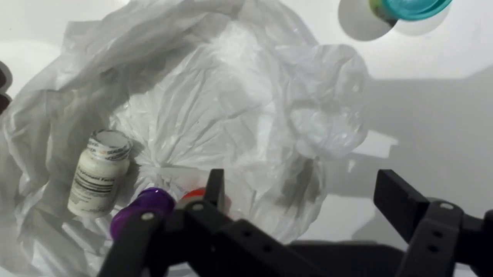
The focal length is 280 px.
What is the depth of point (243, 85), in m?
0.271
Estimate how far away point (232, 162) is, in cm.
29.7
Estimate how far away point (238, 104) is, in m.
0.276
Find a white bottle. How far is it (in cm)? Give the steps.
Location: (101, 169)
Edge pixels: (87, 217), (113, 130)
Span in pixels = sqrt((113 - 87)**2 + (217 - 130)**2) = 91 px
Real span ~ 9.1 cm
Depth = focal length * real span / span in pixels = 280 * 9.1 / 91 = 28.0 cm
